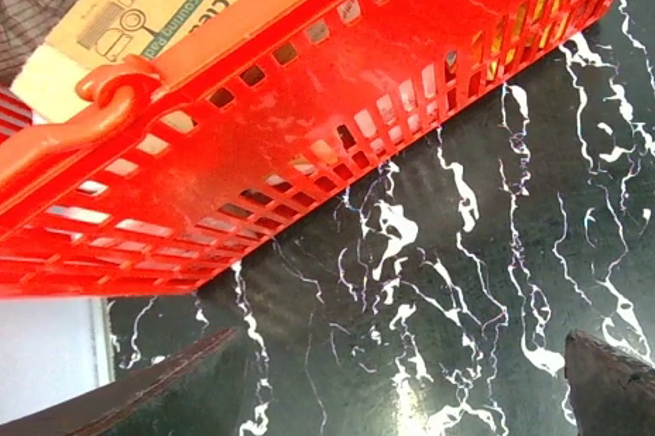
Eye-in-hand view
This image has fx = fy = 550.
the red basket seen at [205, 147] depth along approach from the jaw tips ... 11.6 cm.
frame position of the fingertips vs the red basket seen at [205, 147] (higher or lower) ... Lower.
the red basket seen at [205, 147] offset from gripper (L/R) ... 9.0 cm left.
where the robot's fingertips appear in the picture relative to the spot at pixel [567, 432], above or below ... Above.
